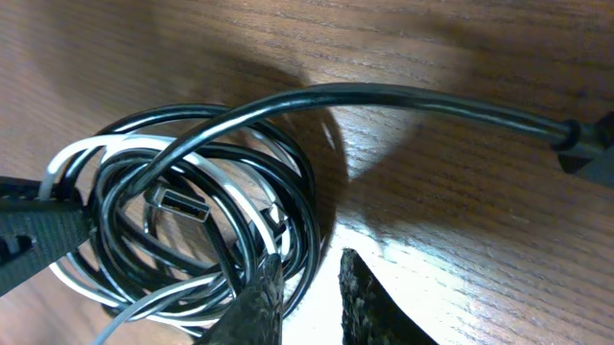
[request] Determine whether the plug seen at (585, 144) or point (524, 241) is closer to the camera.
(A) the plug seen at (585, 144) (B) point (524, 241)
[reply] (A)
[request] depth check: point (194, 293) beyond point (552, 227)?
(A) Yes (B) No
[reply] (A)
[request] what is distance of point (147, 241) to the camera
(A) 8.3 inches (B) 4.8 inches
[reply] (B)
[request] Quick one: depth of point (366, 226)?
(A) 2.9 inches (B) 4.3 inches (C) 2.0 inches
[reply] (B)
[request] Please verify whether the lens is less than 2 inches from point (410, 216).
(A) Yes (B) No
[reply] (B)
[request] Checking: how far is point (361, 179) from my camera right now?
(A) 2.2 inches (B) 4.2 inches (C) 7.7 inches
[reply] (B)
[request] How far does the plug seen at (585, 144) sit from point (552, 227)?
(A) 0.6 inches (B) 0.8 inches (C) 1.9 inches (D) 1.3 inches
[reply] (D)
